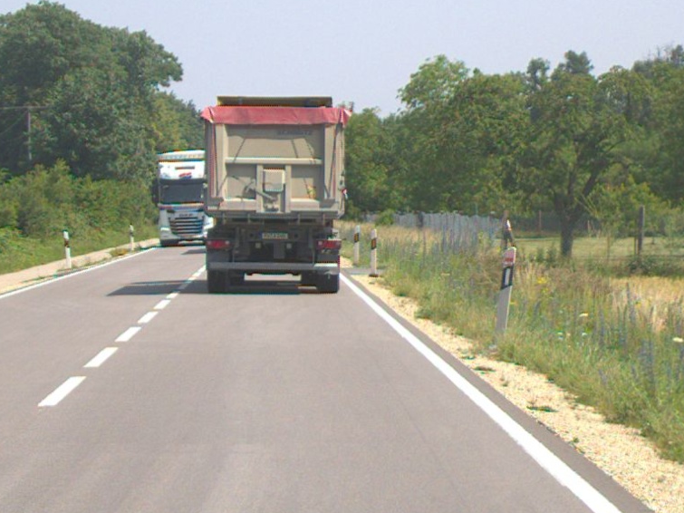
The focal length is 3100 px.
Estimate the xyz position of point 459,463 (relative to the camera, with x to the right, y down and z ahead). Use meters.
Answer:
(0.71, 1.24, 18.74)

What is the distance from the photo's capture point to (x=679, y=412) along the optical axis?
22095 mm

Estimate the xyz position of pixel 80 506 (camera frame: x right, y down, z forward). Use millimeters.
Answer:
(-1330, 1262, 15776)

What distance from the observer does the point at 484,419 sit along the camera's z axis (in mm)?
22781

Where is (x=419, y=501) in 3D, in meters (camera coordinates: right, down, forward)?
(0.41, 1.28, 16.36)

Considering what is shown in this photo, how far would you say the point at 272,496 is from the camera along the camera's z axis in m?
16.6

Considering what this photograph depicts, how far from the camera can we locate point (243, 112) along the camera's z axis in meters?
55.6

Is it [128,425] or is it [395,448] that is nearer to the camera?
[395,448]

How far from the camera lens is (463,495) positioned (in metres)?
16.7

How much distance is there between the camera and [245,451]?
63.6ft

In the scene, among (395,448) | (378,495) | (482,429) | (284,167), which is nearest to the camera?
(378,495)

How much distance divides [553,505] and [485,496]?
668mm

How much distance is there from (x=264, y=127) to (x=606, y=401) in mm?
29962

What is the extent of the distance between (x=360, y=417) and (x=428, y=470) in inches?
176

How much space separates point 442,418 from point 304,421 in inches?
48.0

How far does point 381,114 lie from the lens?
5593 centimetres

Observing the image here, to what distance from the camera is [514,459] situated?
18.7 meters

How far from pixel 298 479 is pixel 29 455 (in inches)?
88.3

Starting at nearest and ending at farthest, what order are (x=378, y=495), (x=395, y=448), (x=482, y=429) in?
1. (x=378, y=495)
2. (x=395, y=448)
3. (x=482, y=429)

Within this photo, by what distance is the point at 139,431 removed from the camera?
21.1m

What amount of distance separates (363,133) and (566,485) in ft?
126

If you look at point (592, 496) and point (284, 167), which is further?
point (284, 167)
